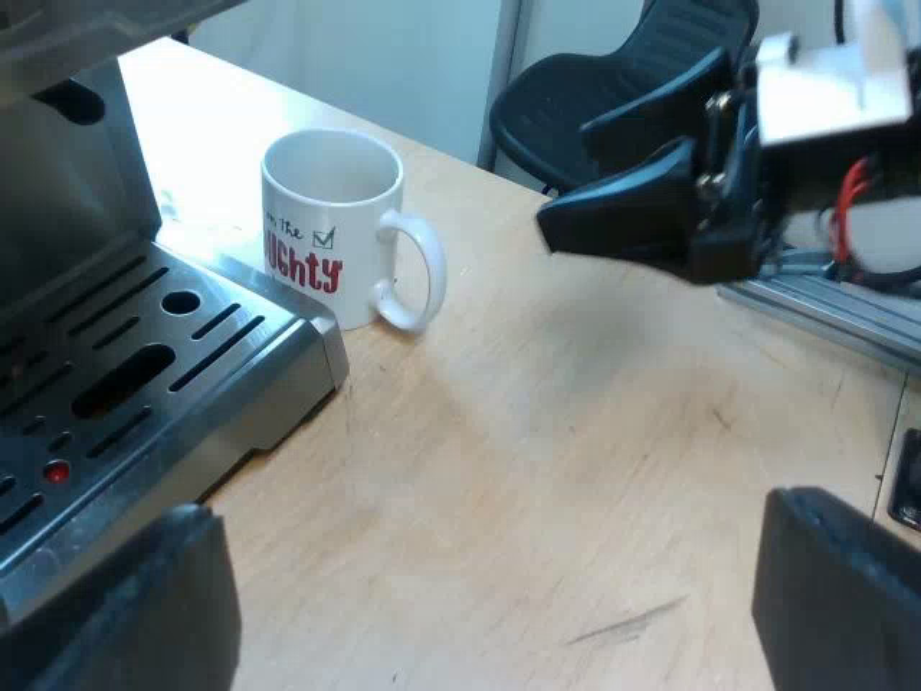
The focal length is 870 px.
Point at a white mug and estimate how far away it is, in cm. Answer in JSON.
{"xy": [334, 219], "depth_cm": 47.1}
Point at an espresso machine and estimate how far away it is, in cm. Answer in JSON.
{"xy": [154, 367], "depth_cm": 42.2}
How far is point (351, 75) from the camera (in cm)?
148.7
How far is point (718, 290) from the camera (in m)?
0.616
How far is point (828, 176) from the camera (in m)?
0.327
